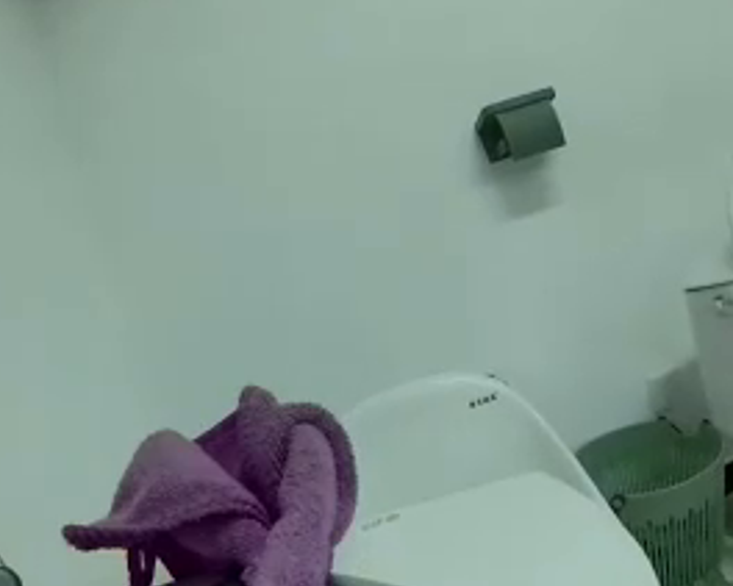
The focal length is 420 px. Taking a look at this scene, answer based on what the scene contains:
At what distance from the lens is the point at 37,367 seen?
0.678 meters

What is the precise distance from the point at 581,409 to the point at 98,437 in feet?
3.759

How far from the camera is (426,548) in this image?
0.477 m

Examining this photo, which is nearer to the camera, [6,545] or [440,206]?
[6,545]

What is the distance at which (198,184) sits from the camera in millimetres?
1056

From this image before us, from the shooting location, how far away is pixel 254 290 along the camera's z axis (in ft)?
3.400

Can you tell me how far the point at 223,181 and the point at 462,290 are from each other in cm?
65.8

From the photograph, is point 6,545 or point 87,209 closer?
point 6,545

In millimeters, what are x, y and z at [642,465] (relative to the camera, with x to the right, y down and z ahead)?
(662, 371, 879)

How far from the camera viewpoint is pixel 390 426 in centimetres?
68.8

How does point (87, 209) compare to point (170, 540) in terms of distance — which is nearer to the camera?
point (170, 540)

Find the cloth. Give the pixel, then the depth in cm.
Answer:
(259, 487), 10.0 cm

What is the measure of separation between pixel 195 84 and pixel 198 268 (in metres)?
0.522

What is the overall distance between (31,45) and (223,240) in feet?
3.132

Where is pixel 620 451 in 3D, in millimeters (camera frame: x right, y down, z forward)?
(618, 350, 916)

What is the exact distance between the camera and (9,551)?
0.444 metres

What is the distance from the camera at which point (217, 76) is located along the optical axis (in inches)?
41.91

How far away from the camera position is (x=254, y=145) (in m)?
1.052
